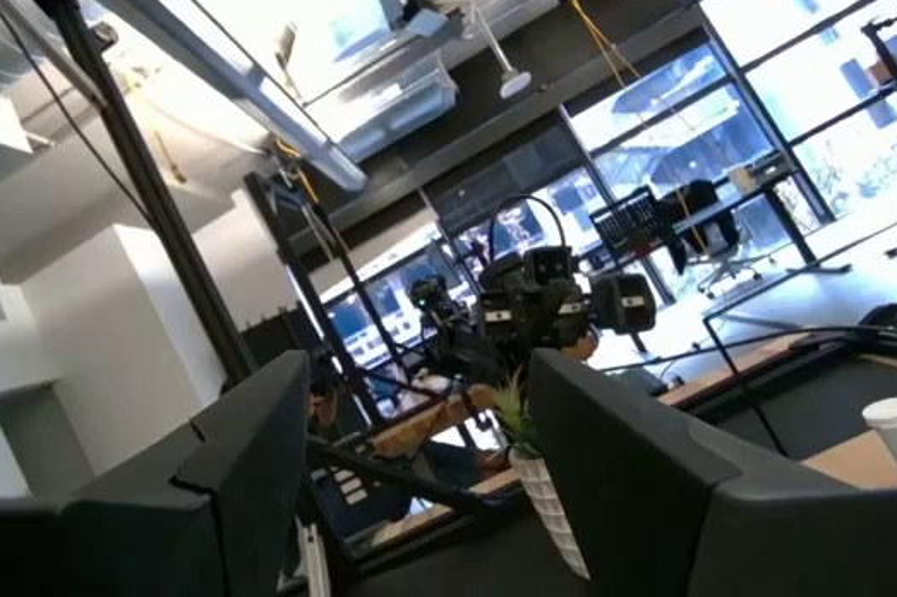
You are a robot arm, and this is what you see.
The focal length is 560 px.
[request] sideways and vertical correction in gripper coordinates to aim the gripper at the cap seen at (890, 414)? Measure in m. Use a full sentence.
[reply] The sideways and vertical offset from the gripper's axis to the cap seen at (890, 414) is 0.313 m to the right and 0.141 m down.
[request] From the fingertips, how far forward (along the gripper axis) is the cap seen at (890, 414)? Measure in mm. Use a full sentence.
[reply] The approach depth from the fingertips to the cap seen at (890, 414) is about 205 mm.
